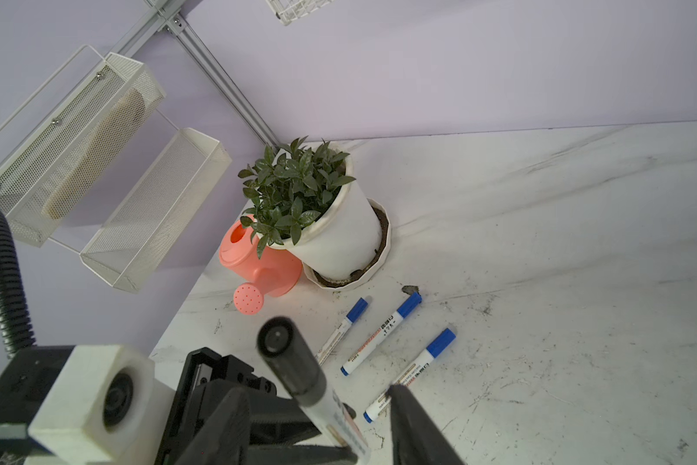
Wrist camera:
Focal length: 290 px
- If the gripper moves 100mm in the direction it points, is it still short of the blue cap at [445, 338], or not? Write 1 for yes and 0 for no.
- 1
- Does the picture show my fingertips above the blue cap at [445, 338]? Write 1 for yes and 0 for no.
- 0.
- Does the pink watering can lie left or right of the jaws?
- Left.
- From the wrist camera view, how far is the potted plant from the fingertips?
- Around 241mm.
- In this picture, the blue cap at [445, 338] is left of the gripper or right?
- Right.
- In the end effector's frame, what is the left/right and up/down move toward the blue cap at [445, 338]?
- 147mm to the right and 157mm down.
